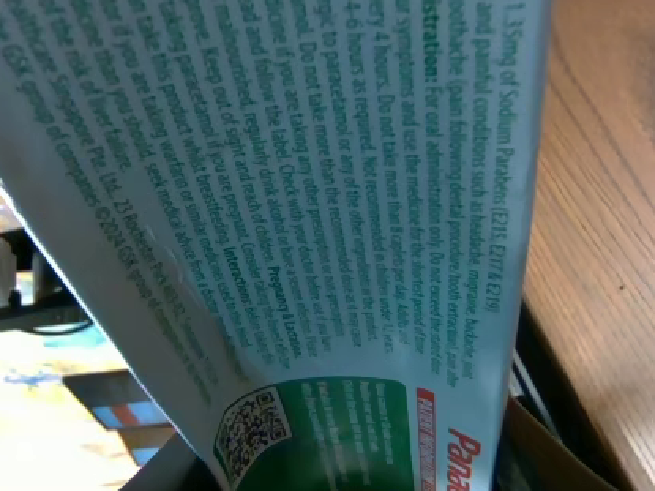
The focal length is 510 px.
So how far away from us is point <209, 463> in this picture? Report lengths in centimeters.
7.1 centimeters
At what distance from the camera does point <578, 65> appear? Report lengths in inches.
10.3 inches
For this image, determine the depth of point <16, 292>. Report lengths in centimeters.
50.1 centimeters
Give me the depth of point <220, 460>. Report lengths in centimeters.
7.4 centimeters
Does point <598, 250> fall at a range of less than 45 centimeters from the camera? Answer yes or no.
yes
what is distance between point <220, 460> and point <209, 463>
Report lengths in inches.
0.1 inches
